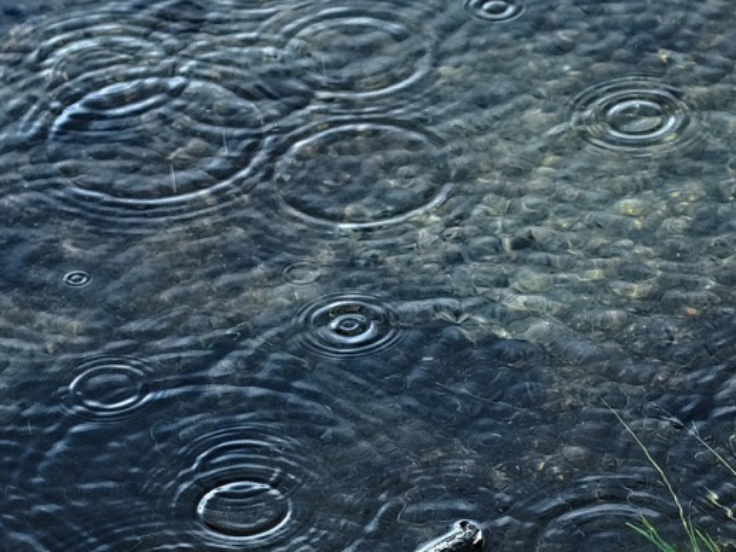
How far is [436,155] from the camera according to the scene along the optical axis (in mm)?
3644

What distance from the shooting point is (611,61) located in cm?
382

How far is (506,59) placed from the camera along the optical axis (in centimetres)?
386

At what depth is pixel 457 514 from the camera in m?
2.96

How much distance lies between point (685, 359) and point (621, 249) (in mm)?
315

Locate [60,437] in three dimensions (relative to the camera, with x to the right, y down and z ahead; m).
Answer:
(-0.53, 0.28, 3.16)

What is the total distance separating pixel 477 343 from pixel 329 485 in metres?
0.41

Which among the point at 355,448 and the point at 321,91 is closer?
the point at 355,448

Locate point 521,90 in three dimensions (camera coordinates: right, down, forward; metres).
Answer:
(0.32, -0.39, 3.77)

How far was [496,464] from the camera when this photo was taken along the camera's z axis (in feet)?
9.94

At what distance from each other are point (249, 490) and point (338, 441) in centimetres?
18

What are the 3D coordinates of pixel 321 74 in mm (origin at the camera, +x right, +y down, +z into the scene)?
(-100, -432, 3861)

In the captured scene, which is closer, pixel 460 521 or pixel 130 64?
pixel 460 521

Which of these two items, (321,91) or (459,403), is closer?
(459,403)

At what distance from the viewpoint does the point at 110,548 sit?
2973mm

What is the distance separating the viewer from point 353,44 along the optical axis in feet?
12.9

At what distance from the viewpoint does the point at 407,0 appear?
4.03 meters

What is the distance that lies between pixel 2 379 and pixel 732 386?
1307 millimetres

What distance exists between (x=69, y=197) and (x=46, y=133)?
8.5 inches

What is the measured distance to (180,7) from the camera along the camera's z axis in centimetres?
406

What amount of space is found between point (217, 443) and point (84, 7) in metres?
1.36
